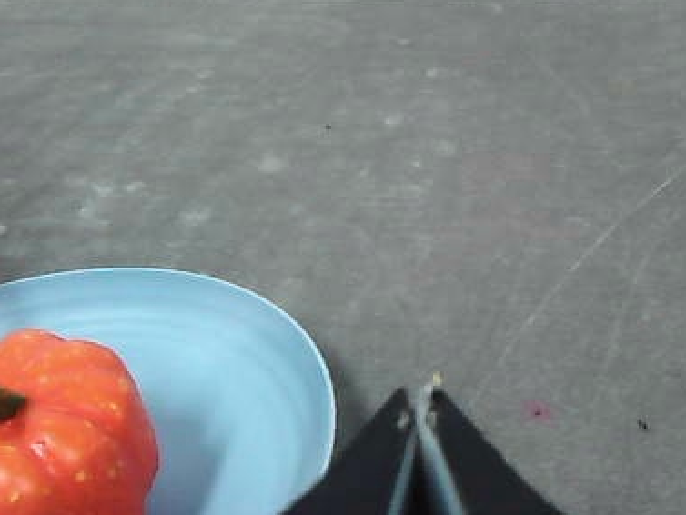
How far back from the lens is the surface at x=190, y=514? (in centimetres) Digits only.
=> 27.0
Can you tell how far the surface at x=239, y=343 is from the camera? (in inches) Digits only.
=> 12.8
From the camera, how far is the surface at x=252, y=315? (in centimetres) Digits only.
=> 32.5
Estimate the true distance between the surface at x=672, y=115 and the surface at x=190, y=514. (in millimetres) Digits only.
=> 368
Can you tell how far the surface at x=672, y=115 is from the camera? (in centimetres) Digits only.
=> 48.3
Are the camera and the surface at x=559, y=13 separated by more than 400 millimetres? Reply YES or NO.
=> YES.
